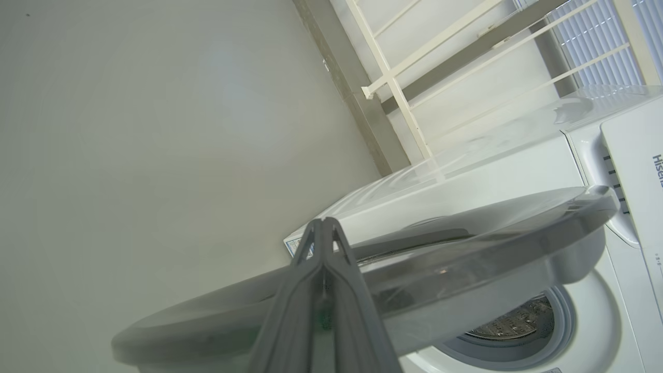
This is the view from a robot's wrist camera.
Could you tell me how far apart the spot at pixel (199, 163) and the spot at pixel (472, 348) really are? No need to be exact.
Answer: 78 cm
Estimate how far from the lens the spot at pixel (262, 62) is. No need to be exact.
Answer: 91 cm
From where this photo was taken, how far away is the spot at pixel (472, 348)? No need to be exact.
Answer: 55 cm
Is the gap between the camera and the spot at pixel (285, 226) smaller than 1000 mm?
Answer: yes
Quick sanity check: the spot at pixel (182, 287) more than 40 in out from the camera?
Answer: no
